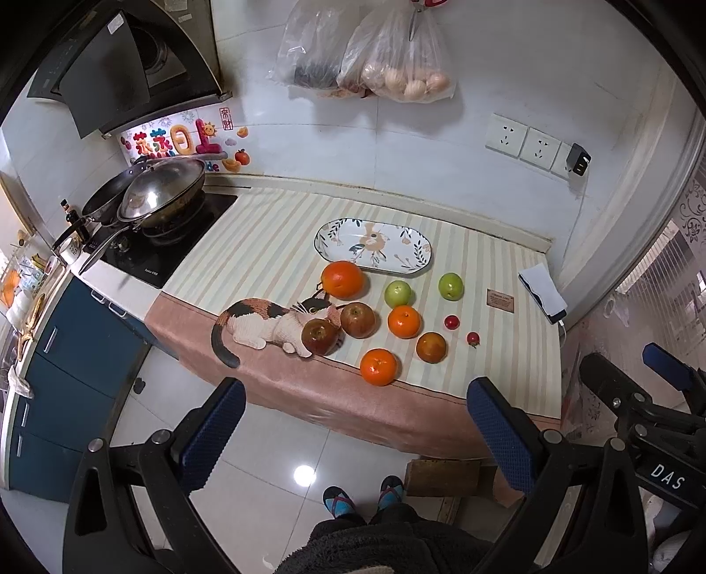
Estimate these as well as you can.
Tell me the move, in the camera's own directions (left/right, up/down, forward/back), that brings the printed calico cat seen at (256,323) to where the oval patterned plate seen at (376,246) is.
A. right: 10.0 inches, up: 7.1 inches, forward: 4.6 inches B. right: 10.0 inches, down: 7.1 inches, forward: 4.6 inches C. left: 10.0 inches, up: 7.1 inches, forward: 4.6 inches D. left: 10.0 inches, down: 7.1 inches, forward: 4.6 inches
A
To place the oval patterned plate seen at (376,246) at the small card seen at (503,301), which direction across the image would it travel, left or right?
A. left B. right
B
